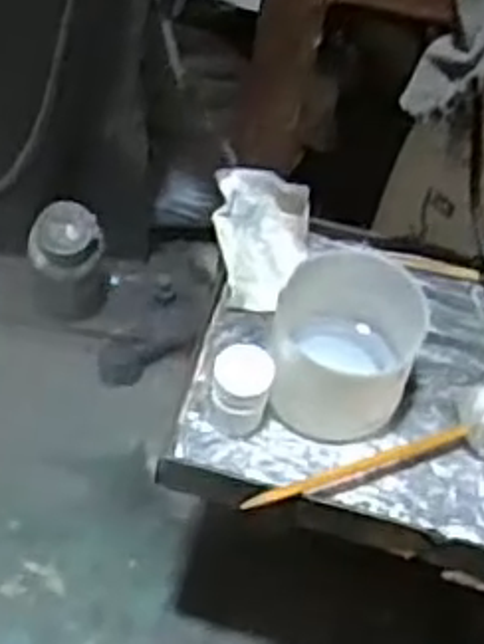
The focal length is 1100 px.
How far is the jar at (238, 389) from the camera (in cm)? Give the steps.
Edge pixels: (248, 342), (229, 436)
Real size ≈ 5.9 cm
Size in the image = √((248 − 229)² + (436 − 342)²) = 96 px
Distance from the camera = focal length × real size ÷ size in the image = 1100 × 5.9 ÷ 96 = 67.6 cm
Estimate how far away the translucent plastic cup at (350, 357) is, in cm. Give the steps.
Edge pixels: (348, 247), (348, 443)
Real size ≈ 12.2 cm
Size in the image = 443 − 247 = 196 px
Distance from the camera = focal length × real size ÷ size in the image = 1100 × 12.2 ÷ 196 = 68.5 cm
